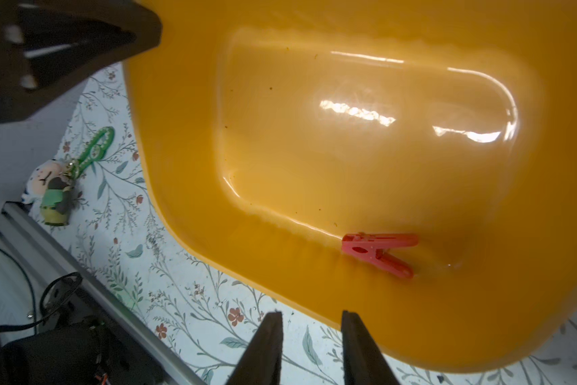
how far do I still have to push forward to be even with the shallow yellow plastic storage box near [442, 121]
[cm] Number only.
8.0
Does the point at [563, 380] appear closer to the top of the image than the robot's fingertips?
nope
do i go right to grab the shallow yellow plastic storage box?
yep
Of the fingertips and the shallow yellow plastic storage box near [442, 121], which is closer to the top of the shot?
the shallow yellow plastic storage box near [442, 121]
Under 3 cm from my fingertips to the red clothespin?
nope
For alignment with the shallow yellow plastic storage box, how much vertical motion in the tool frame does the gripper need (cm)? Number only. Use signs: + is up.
6.5
